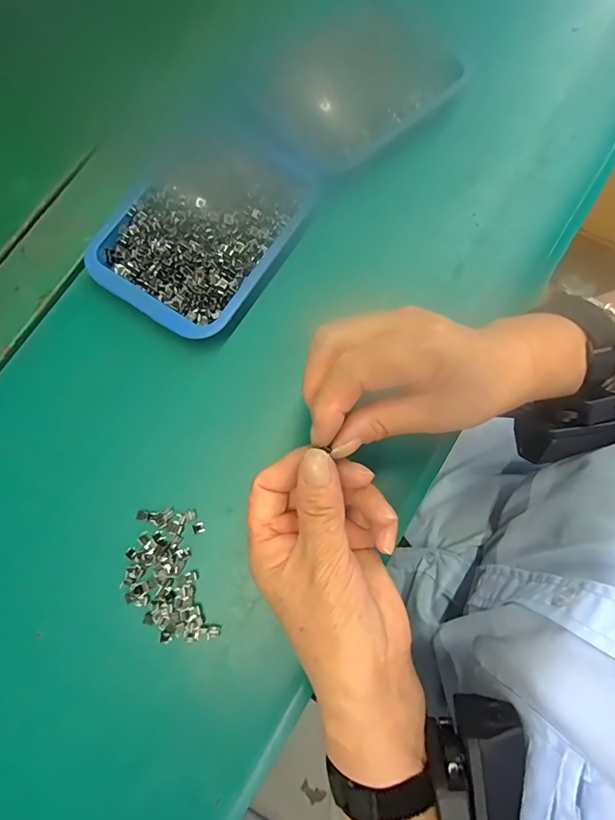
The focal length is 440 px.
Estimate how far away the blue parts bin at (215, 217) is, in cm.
31.7
